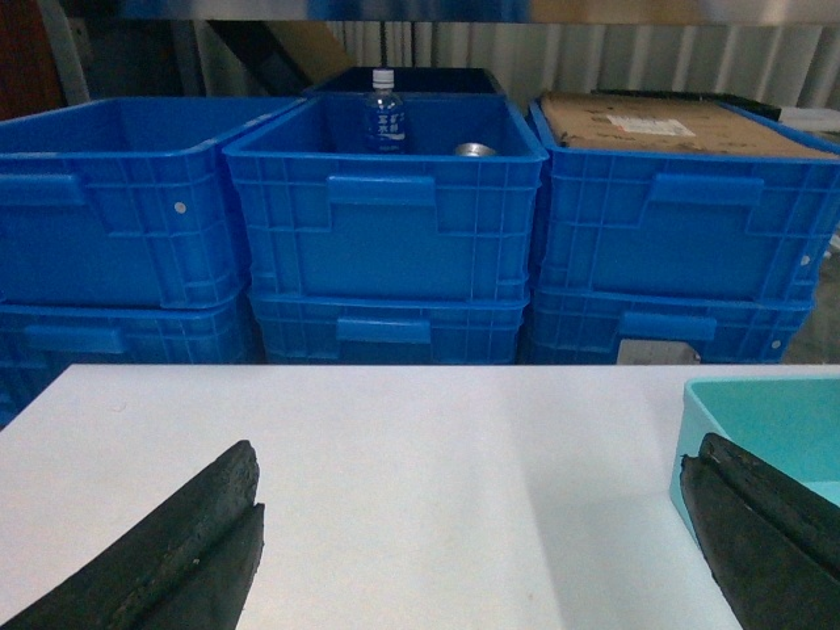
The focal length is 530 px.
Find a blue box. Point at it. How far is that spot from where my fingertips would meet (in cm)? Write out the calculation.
Where the fingertips would meet: pixel (479, 449), depth ≈ 10.0 cm
Blue box: pixel (427, 223), depth ≈ 53.4 cm
Forward = object depth - fingertip depth = 53.4 - 10.0 = 43.4 cm
Right of the fingertips ≈ -1.5 cm
Down from the fingertips ≈ -12.9 cm
Distance = sqrt(forward^2 + right^2 + down^2) = sqrt(43.4^2 + (-1.5)^2 + (-12.9)^2) = 45.3 cm
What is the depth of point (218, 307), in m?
0.558
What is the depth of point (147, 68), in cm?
102.0
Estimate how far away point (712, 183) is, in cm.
52.0
